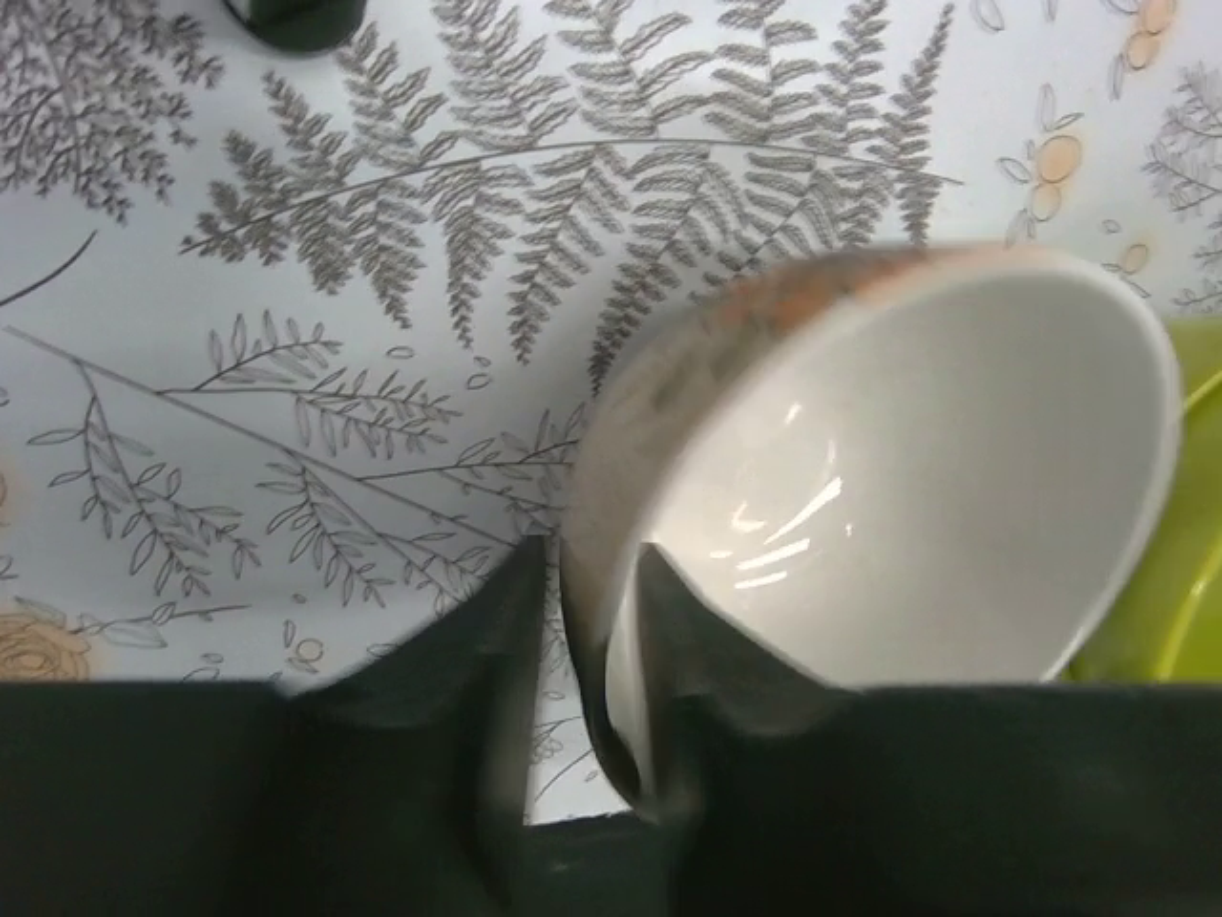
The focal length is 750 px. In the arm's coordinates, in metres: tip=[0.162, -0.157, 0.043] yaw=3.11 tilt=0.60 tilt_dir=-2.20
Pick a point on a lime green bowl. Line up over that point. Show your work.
Lime green bowl: pixel (1159, 635)
Spot straight below the gripper: (548, 501)
Gap right in the image: about 0.104 m
Gap up in the image: about -0.014 m
Image right, in the arm's axes = (cos(yaw), sin(yaw)) = (cos(3.11), sin(3.11)) = (-1.000, 0.032)
Image up, in the arm's axes = (-sin(yaw), cos(yaw)) = (-0.032, -1.000)
Move = gap right * image right + gap up * image up = 0.104 * (-1.000, 0.032) + (-0.014) * (-0.032, -1.000) = (-0.104, 0.017) m
Target = tip + move = (0.162, -0.157) + (-0.104, 0.017) = (0.058, -0.140) m
Length of the move = sqrt((-0.104)^2 + 0.017^2) = 0.105 m
Already lined up (within 0.02 m)? 0.105 >= 0.02, so no
